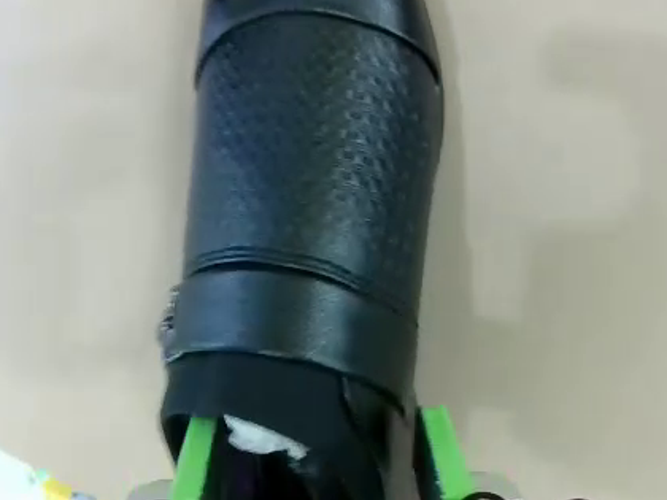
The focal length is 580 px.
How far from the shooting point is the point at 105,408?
0.293 m

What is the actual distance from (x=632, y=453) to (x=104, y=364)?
0.255 metres

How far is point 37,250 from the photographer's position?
28.2 centimetres

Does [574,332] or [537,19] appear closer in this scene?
[537,19]

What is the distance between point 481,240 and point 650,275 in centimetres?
6.1

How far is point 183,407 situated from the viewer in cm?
13.3

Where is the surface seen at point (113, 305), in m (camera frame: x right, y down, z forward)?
(-0.108, 0.027, 0.270)

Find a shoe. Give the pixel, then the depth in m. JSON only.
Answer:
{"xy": [313, 170], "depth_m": 0.145}

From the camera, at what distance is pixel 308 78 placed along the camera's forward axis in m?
0.150

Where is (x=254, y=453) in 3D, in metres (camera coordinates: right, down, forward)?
(-0.020, 0.053, 0.142)

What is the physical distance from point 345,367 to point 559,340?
10.3 cm

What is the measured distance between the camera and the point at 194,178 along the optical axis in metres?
0.164

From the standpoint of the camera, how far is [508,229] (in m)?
0.193

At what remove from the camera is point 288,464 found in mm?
144

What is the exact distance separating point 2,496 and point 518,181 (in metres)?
0.611

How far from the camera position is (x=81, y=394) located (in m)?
0.299

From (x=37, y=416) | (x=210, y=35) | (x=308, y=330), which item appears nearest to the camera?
(x=308, y=330)
